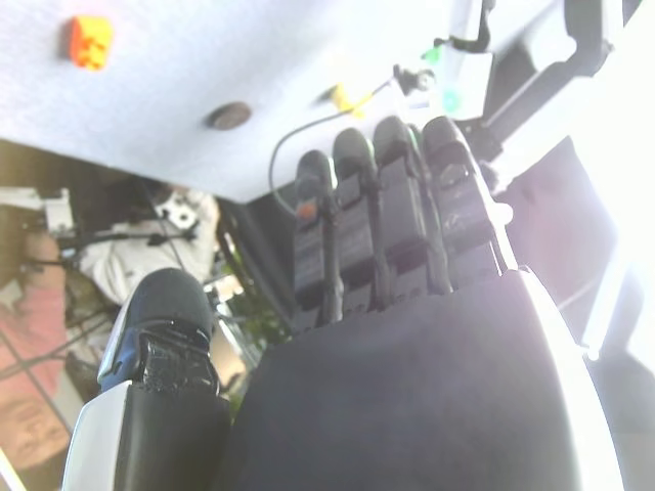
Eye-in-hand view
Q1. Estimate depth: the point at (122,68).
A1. Approximately 22.0 centimeters.

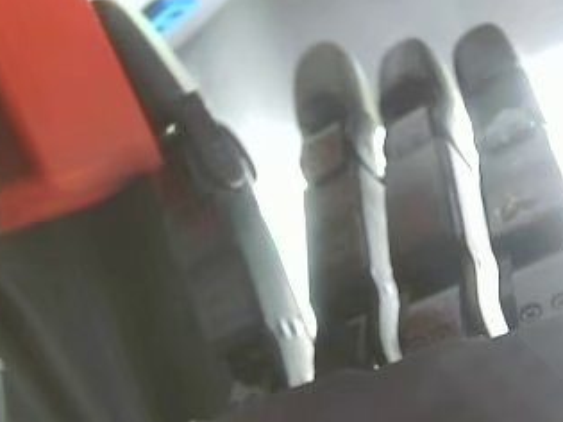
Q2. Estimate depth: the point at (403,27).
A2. Approximately 34.7 centimeters.

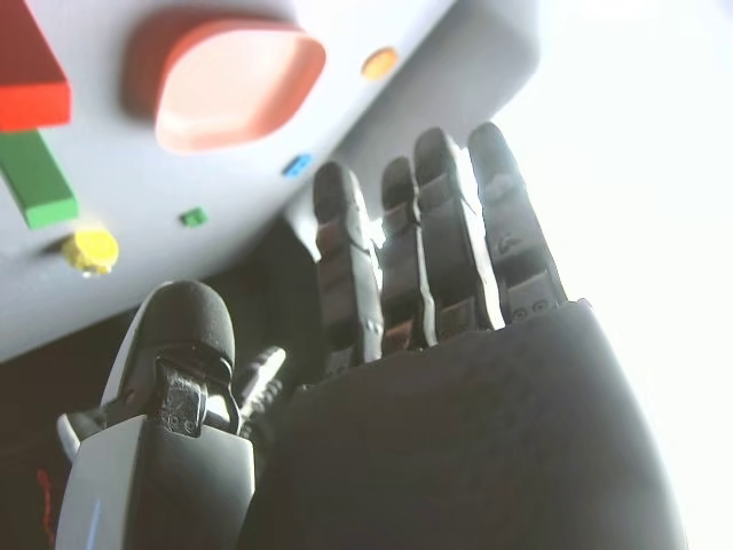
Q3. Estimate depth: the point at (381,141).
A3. Approximately 52.4 centimeters.

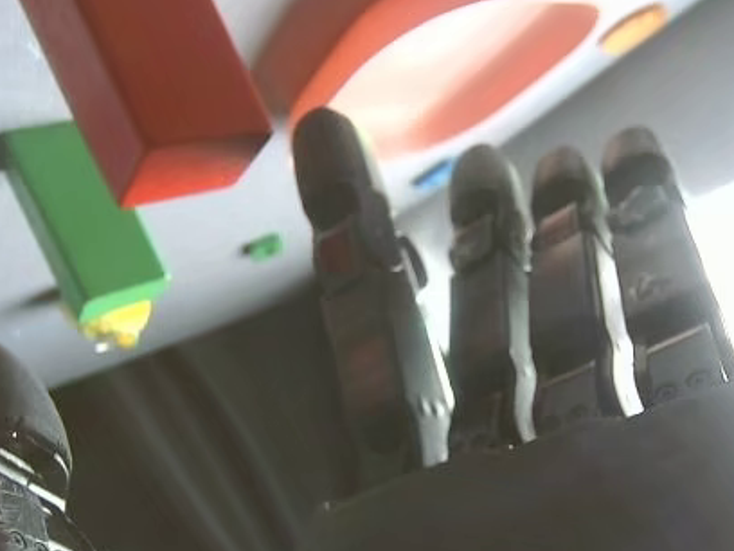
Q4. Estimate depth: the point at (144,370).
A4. Approximately 74.0 centimeters.

